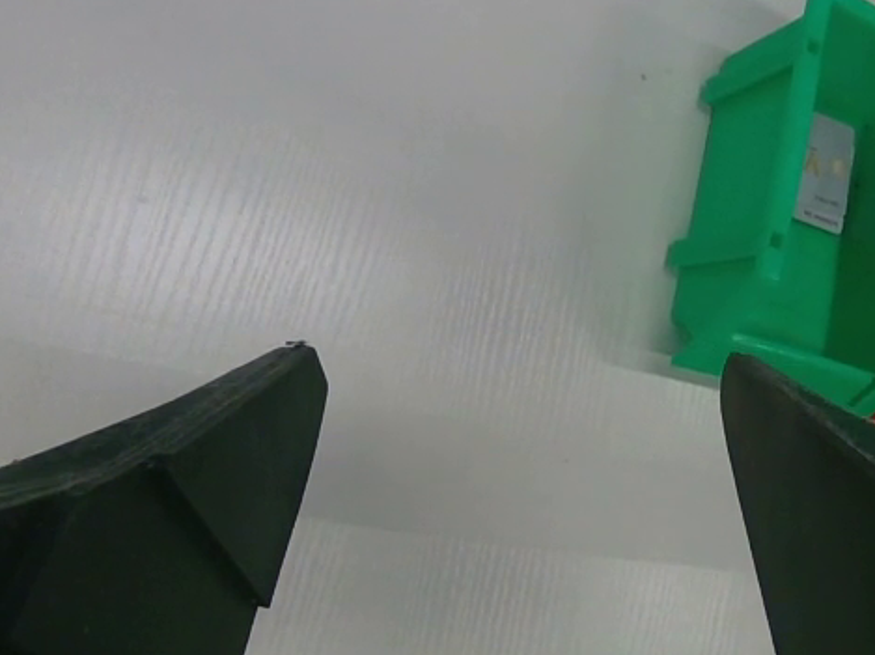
<question>How far is the green bin at column 821, row 264 in front of your fingers, counting only the direction they point (inches)?</question>
<answer>7.0 in.</answer>
<question>Operator question: is the green bin at column 821, row 264 to the gripper's left in this view?</question>
<answer>No.</answer>
